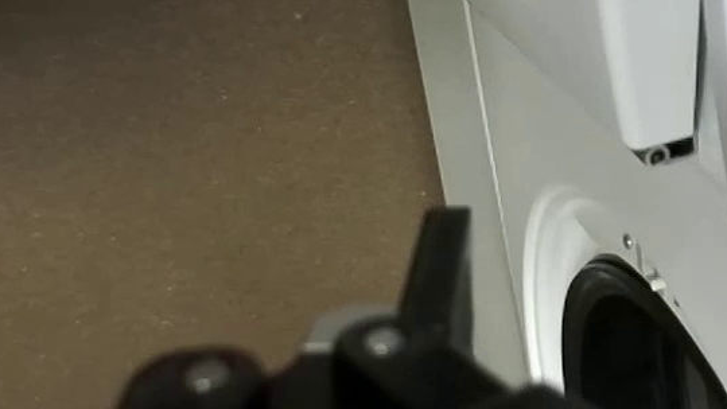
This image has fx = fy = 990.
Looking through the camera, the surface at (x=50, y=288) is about 989 millimeters away.
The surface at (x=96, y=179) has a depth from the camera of 955 millimeters.
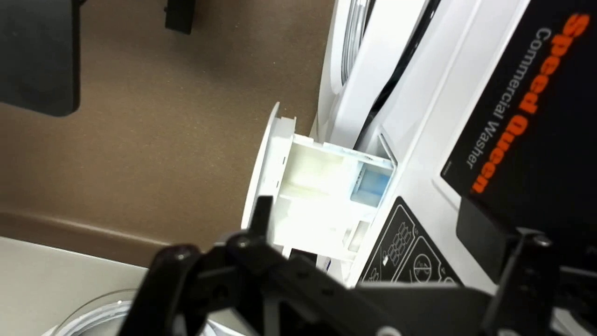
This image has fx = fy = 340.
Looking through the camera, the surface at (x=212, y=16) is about 981 millimeters away.
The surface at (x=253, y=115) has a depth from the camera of 1112 millimeters.
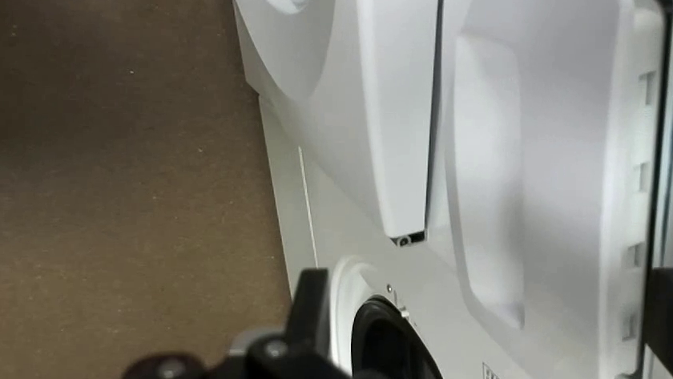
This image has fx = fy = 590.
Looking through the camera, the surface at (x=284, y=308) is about 1067 millimeters away.
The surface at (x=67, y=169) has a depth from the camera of 881 millimeters.
